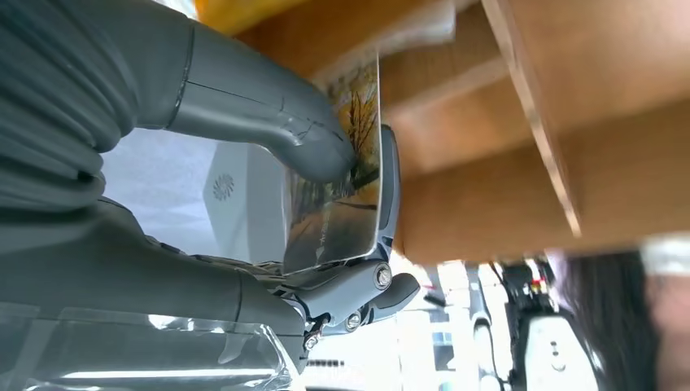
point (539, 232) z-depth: 8.5 inches
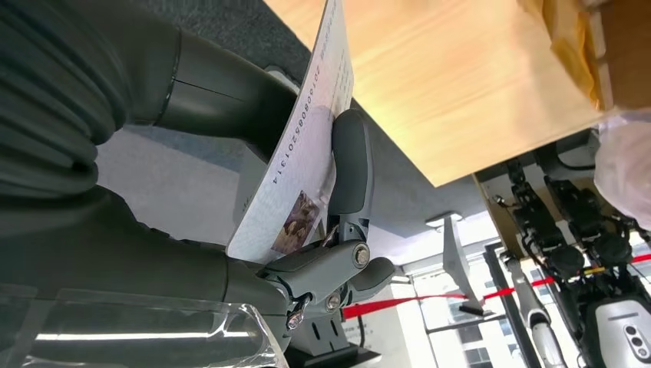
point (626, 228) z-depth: 61.6 inches
